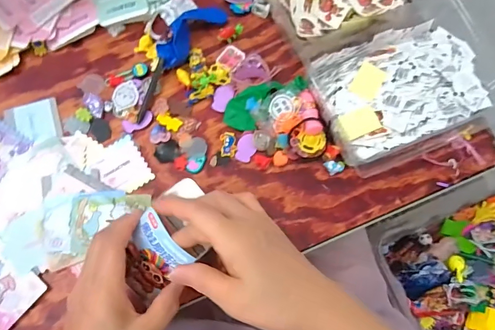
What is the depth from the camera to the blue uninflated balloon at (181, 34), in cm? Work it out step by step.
Opposite edges: (163, 67), (223, 10)
Physical span parallel to the image plane ≈ 10.4 cm
Span in the image = √((223 − 163)² + (67 − 10)²) = 83 px
Focal length ≈ 360 px
Distance = focal length × physical span / span in the image = 360 × 10.4 / 83 = 45.1 cm
